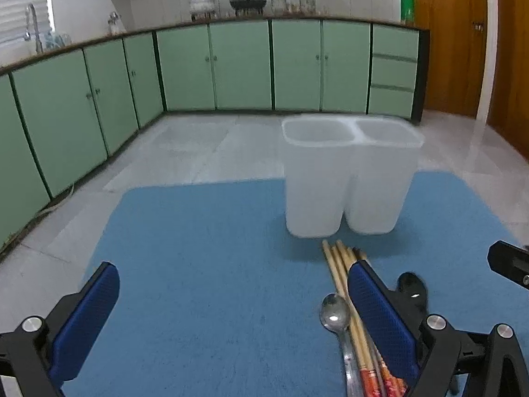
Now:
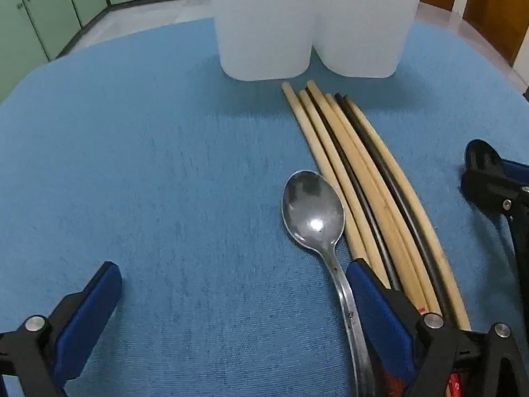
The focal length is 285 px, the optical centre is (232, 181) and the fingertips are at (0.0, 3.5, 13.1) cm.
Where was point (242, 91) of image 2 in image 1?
[298, 245]
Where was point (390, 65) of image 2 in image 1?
[391, 224]
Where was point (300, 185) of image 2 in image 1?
[328, 300]
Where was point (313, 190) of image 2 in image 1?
[335, 302]
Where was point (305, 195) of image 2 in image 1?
[330, 304]
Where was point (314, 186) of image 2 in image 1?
[336, 300]
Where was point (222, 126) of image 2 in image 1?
[285, 266]
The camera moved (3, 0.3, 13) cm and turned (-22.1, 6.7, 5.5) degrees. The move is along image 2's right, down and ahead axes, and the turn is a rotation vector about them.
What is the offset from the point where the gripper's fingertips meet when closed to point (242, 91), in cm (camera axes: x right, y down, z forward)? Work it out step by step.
In image 1: (298, 245)
Lens distortion: too large to triangulate
Depth ≈ 17.7 cm
Right of the camera ≈ 0.7 cm
Down from the camera ≈ -5.8 cm
From the fingertips = (right, down, depth) − fingertips = (0.7, -5.8, 17.7) − (0.0, 3.5, 13.1) = (0.7, -9.3, 4.6) cm
Between the fingers? no
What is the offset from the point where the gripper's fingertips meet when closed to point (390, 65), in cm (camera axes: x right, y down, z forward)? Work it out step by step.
In image 1: (391, 224)
Lens distortion: significant, but it mostly cancels in the depth
With the camera's turn undone = (391, 224) rotated by (22.1, -6.7, -5.5) degrees = (351, 100)
Shift in x = 351 − 390 = -39 px
Pixels from centre = 351 − 232 = 119 px
Depth = (focal length × move right − pixels from centre × move ahead) ÷ shift = (285 × 3 − 119 × 13) ÷ (-39) = (855 − 1547) ÷ (-39) = -692 ÷ (-39) = 17.7 cm
Right of the camera ≈ 11.9 cm
Down from the camera ≈ -8.8 cm
From the fingertips = (right, down, depth) − fingertips = (11.9, -8.8, 17.7) − (0.0, 3.5, 13.1) = (11.9, -12.3, 4.6) cm
Between the fingers? no
